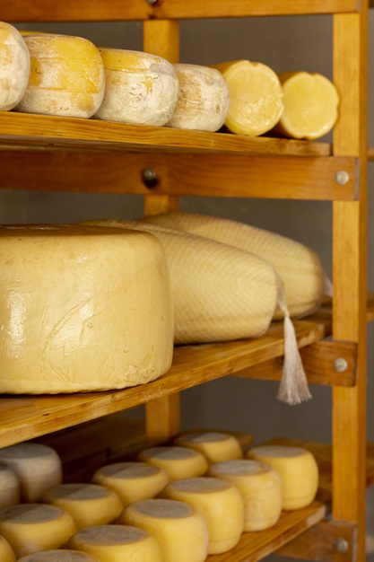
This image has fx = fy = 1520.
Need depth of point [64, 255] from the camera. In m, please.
1.92 m.
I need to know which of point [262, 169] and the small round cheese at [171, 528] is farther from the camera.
Point [262, 169].
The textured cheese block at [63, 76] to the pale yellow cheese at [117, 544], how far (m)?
0.65 m.
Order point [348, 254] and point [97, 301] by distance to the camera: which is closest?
Point [97, 301].
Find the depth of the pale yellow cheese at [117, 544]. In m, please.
2.07 m.
